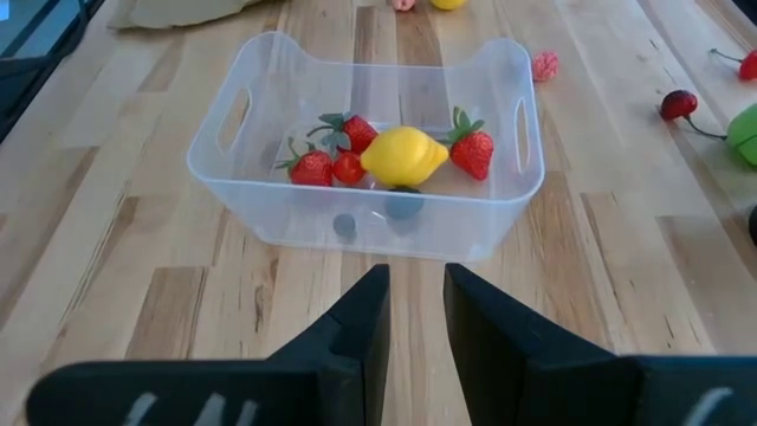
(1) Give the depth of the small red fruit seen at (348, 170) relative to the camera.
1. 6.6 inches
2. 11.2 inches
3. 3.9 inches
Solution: 2
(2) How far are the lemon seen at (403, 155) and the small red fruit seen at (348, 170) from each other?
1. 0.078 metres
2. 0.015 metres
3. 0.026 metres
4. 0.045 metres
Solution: 4
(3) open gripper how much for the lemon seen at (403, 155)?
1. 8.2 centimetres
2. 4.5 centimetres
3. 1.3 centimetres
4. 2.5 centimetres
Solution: 2
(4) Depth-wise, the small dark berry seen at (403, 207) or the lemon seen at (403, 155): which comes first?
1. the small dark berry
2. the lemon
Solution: 1
